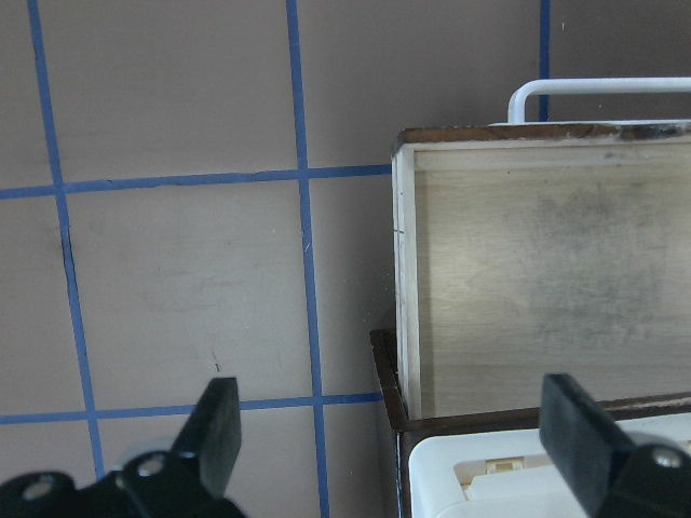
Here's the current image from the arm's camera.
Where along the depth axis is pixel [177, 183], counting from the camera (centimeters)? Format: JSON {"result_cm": 49.6}
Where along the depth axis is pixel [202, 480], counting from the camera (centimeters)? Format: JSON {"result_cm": 10.9}
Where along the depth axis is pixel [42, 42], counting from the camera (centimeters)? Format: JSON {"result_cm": 47.3}
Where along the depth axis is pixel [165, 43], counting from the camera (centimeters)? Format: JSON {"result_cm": 47.6}
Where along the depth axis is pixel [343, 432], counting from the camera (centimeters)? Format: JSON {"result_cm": 54.2}
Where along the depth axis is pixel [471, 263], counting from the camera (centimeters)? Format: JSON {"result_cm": 39.3}
